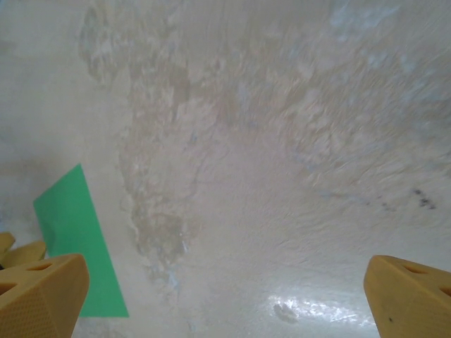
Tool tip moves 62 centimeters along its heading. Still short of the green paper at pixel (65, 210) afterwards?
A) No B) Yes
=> A
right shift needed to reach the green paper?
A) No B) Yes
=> A
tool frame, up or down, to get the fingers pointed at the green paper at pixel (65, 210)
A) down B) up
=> A
